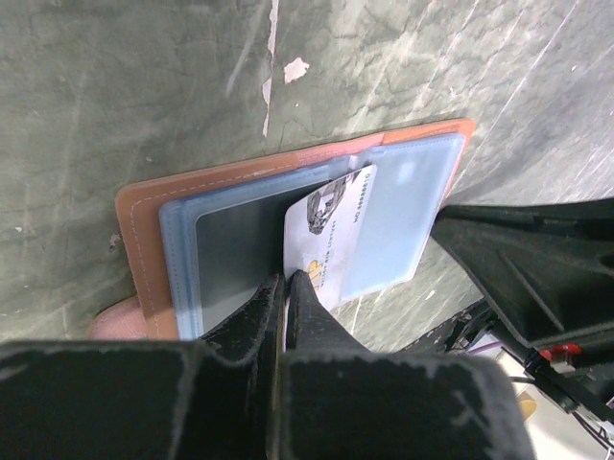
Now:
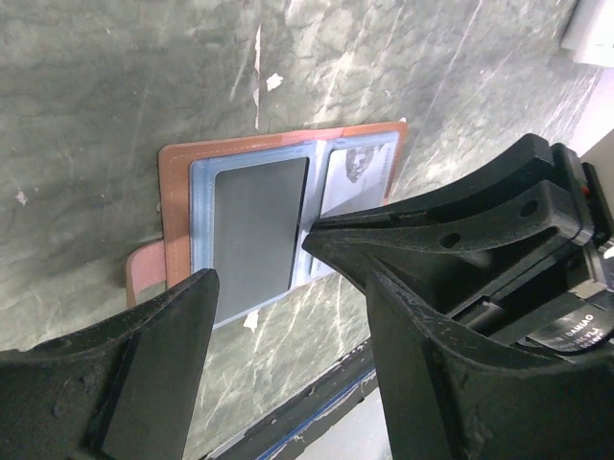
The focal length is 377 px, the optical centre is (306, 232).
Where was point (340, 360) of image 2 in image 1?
hidden
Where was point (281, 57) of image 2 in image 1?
[309, 35]
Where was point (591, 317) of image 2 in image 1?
out of view
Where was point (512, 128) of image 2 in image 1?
[589, 138]
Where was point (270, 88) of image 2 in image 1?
[288, 79]
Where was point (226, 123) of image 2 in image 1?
[219, 127]
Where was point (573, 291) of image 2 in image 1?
out of view
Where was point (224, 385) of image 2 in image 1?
hidden
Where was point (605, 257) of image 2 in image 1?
out of view
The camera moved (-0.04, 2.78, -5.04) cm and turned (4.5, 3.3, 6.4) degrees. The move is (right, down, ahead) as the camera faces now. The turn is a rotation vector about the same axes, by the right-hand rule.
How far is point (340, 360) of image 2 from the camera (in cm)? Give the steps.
Same point in image 1: hidden, so can't triangulate
Estimated depth ≈ 35.8 cm
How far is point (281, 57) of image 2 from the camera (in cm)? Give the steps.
Same point in image 1: (309, 35)
Lens distortion: small
Without the rotation = (309, 35) rotated by (-4.5, -3.3, -6.4) degrees = (268, 73)
Disparity in y = 73 − 57 = 16 px
Pixels from centre = 73 − 232 = -159 px
Depth = (focal length × move down − pixels from centre × move ahead) / disparity = (377 × 2.78 − (-159) × (-5.04)) / 16 = (1048.06 − 801.36) / 16 = 246.7 / 16 = 15.4 cm
